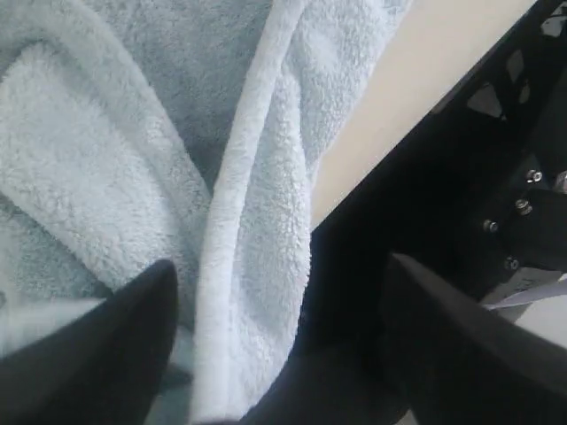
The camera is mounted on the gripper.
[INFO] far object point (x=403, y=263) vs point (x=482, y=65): Point (x=482, y=65)
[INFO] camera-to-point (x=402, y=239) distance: 0.306 metres
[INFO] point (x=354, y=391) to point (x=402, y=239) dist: 0.111 metres
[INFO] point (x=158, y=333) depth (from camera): 0.101 metres
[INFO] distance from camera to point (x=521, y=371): 0.064 metres
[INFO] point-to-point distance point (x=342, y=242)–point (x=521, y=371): 0.223 metres
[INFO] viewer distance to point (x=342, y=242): 0.286 metres
